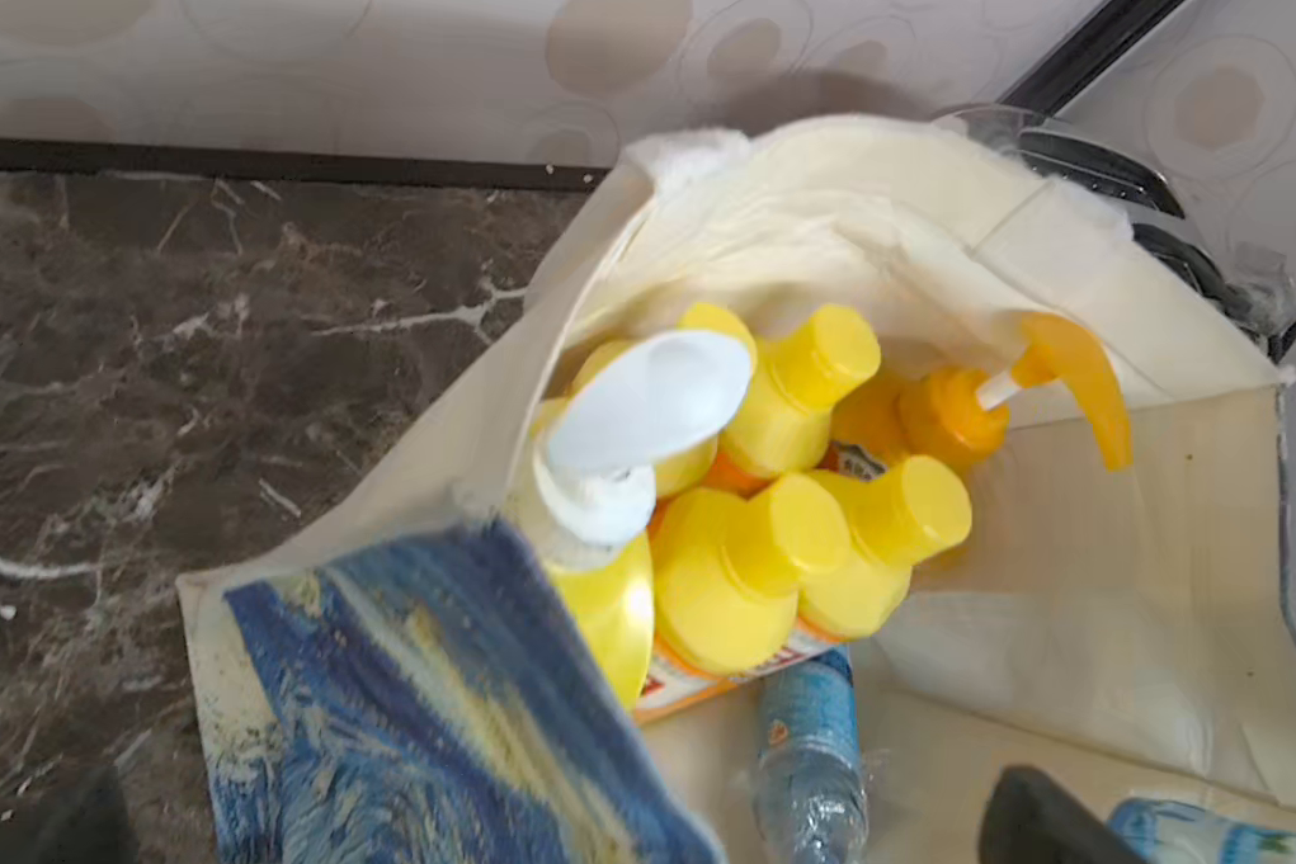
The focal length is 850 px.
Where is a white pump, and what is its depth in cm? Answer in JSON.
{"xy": [661, 399], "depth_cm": 17.7}
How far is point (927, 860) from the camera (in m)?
0.370
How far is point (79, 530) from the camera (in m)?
0.381
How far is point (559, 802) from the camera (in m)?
0.176
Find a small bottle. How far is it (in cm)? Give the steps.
Location: (806, 784)
Edges: (754, 804), (864, 794)
Span in the image = √((864 - 754)² + (804 - 794)²) = 110 px
True span ≈ 4.9 cm
Depth = focal length · true span / span in the image = 850 · 4.9 / 110 = 37.9 cm
